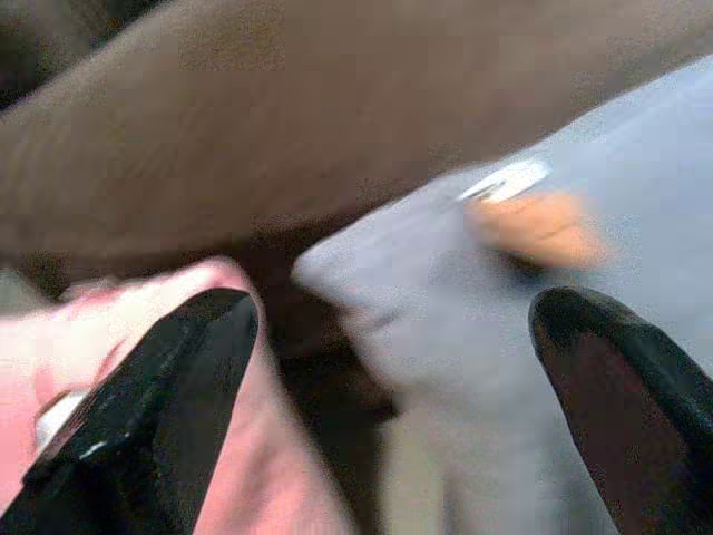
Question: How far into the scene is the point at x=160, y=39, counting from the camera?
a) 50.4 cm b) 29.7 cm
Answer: b

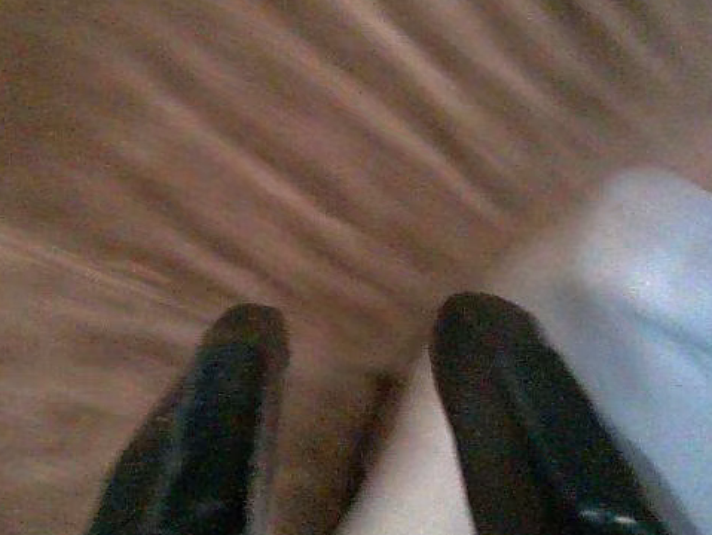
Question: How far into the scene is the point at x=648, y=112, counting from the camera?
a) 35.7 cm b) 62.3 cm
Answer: a

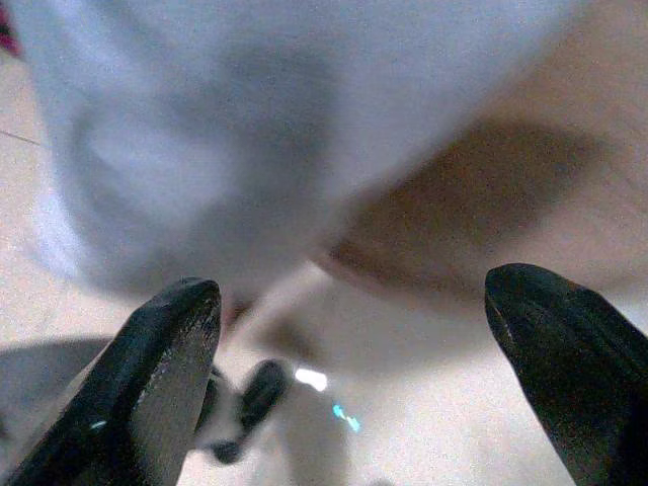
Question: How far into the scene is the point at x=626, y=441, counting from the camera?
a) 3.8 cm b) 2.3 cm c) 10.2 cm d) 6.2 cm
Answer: d

